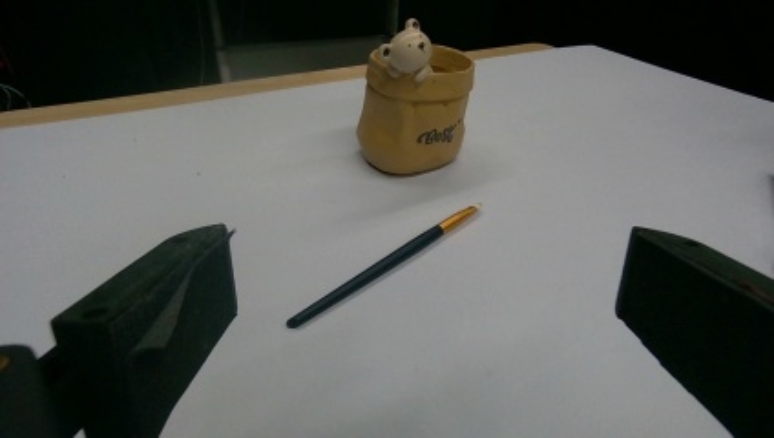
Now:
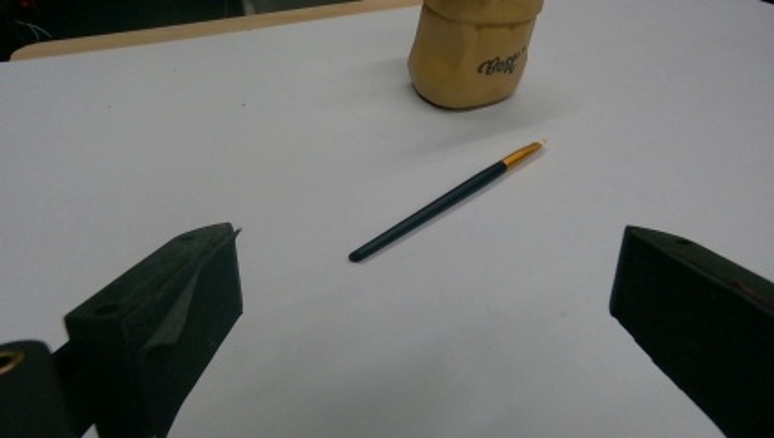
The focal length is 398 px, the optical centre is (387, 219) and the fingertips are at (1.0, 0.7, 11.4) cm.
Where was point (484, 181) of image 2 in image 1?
[424, 243]
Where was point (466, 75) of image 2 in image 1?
[407, 145]
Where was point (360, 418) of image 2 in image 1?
out of view
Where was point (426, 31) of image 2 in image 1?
[370, 107]
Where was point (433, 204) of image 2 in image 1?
[373, 267]
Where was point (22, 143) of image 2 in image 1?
out of view
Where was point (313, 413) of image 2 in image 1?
out of view
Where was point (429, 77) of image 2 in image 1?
[375, 146]
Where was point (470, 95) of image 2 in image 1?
[412, 162]
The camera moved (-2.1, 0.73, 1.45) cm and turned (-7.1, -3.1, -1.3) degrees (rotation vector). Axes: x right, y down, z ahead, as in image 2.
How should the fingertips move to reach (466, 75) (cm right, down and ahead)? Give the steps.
In image 1: (407, 145)
Lens distortion: small
With the camera's turn undone = (407, 145) rotated by (7.1, 3.1, 1.3) degrees = (432, 93)
Shift in x = 432 - 466 = -34 px
Pixels from centre = 432 - 387 = 45 px
Depth = (focal length · move right - pixels from centre · move ahead) / shift = (398 · (-2.1) - 45 · 1.45) / (-34) = (-835.8 - 65.25) / (-34) = -901.05 / (-34) = 26.5 cm
Right of the camera = (x - centre x) · depth / focal length = (466 - 387) · 26.5 / 398 = 5.3 cm
Down from the camera = (y - centre y) · depth / focal length = (75 - 219) · 26.5 / 398 = -9.6 cm
Offset = (right, down, depth) - fingertips = (5.3, -9.6, 26.5) - (1.0, 0.7, 11.4) = (4.3, -10.3, 15.1) cm
Between the fingers? no
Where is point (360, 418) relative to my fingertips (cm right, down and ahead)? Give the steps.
In image 1: out of view, so can't triangulate
Depth by eye ≈ 13.5 cm
Right of the camera = (x - centre x) · depth / focal length = (360 - 387) · 13.5 / 398 = -0.9 cm
Down from the camera = (y - centre y) · depth / focal length = (418 - 219) · 13.5 / 398 = 6.8 cm
Offset = (right, down, depth) - fingertips = (-0.9, 6.8, 13.5) - (1.0, 0.7, 11.4) = (-1.9, 6.1, 2.1) cm
Between the fingers? no
